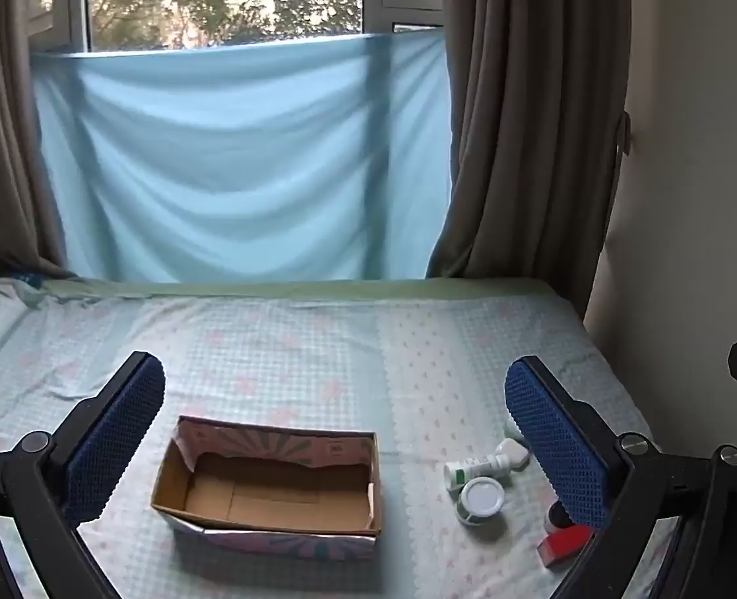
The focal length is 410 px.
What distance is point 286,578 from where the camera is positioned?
481mm

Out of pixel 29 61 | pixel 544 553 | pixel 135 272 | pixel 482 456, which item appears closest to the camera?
pixel 544 553

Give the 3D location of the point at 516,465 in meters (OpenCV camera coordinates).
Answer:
(0.256, 0.293, 0.632)

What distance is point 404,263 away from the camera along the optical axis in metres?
1.301

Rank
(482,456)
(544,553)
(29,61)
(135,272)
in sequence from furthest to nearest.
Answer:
(135,272), (29,61), (482,456), (544,553)

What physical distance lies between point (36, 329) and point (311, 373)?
29.78 inches

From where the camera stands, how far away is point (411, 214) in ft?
3.955

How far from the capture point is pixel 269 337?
2.911 feet

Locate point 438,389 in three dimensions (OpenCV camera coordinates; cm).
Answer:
(13.9, 18.0, 78.6)

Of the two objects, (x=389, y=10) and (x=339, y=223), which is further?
(x=339, y=223)

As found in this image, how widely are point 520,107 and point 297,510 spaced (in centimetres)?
91.2

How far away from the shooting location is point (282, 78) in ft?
3.080

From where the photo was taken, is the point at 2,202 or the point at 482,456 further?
the point at 2,202

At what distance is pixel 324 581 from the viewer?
18.97 inches

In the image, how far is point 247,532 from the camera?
0.455 metres

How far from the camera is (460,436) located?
69.6 centimetres

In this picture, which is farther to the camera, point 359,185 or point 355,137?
point 359,185

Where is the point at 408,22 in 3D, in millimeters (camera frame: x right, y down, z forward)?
(118, -717, 883)

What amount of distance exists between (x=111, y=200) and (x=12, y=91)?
0.499 metres

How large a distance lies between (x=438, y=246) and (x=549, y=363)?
446mm

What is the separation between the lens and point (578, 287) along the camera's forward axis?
1.081 m

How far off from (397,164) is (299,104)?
1.067 ft

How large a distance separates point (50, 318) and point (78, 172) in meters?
0.501
